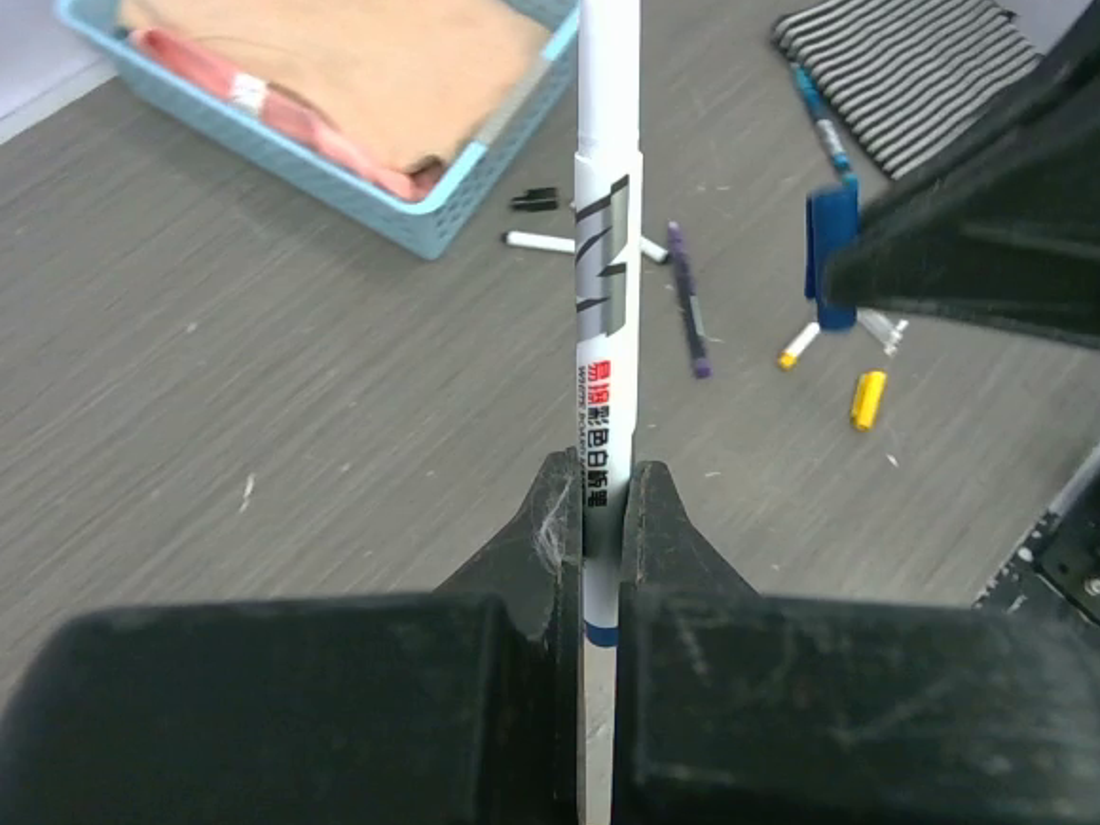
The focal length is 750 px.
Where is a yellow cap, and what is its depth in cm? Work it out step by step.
Location: (869, 387)
Opposite edges: (859, 428), (875, 370)
Size in pixels = √((875 - 859)² + (428 - 370)²) = 60 px
Actual size ≈ 4.3 cm
Depth = focal length · actual size / size in pixels = 750 · 4.3 / 60 = 53.8 cm
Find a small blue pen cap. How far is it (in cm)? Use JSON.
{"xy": [831, 209], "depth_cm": 19.1}
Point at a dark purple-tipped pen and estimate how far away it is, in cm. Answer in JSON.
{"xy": [685, 283], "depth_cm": 52.5}
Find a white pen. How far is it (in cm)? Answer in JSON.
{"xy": [609, 23], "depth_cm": 10.1}
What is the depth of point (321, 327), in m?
0.502
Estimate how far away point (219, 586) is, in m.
0.443
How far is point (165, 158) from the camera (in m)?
0.536
